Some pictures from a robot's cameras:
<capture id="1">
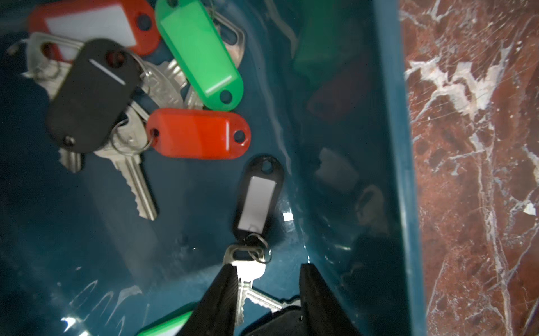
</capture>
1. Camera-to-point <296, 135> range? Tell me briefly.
Close to 9.5 centimeters.
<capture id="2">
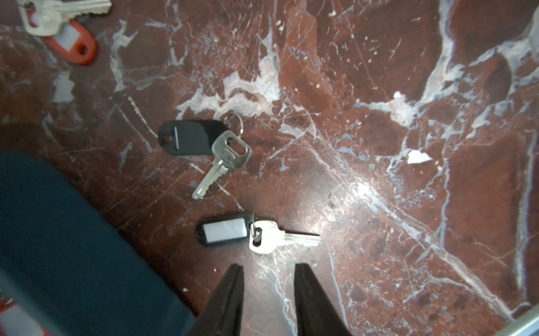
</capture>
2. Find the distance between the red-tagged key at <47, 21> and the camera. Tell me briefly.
Maybe 11.9 centimeters.
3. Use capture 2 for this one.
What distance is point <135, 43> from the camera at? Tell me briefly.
12.5 centimeters from the camera.
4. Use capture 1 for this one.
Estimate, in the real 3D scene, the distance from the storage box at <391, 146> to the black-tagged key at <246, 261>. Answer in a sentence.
They're about 9.6 centimeters apart.
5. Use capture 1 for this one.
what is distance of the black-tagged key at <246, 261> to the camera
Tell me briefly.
Maybe 11.1 centimeters.
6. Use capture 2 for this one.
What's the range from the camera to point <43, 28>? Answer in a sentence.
It's about 11.9 centimeters away.
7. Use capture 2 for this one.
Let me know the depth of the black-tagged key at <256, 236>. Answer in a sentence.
That's 13.7 centimeters.
